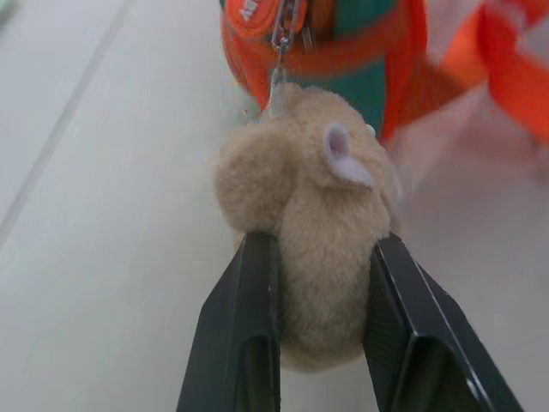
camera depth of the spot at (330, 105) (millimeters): 94
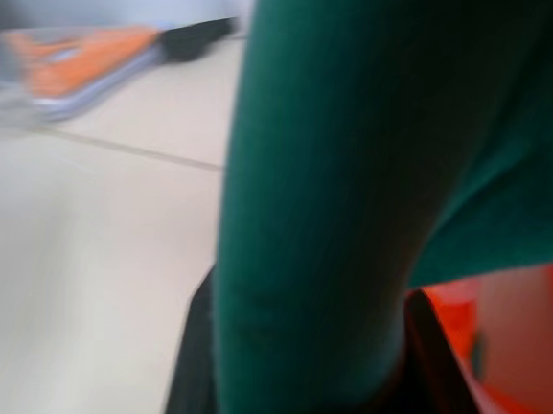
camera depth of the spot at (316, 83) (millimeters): 47
